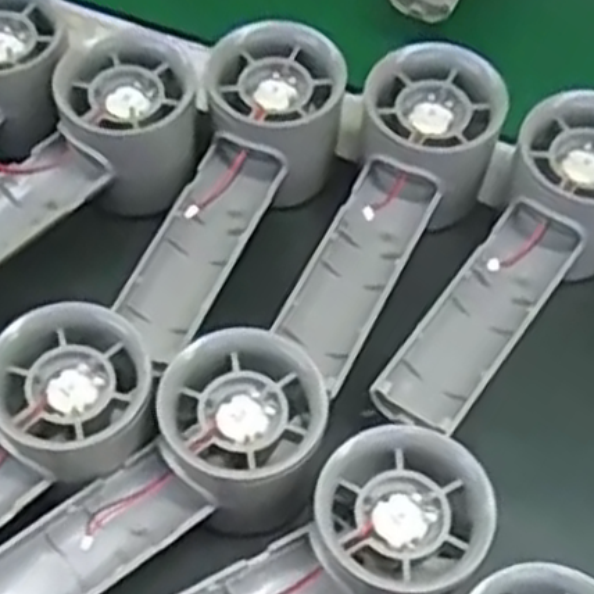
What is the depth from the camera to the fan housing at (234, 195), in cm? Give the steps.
Opposite edges: (292, 24), (158, 372)
Real size across the view ≈ 15.7 cm
Size in pixels = √((292 − 158)² + (372 − 24)²) = 373 px
Focal length ≈ 1010 px
Depth = focal length × real size ÷ size in pixels = 1010 × 15.7 ÷ 373 = 42.5 cm
